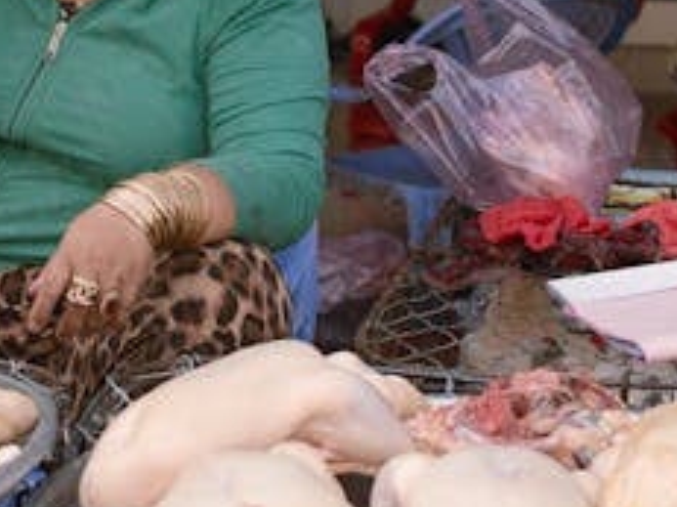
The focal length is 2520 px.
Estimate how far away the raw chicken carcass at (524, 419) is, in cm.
204.5
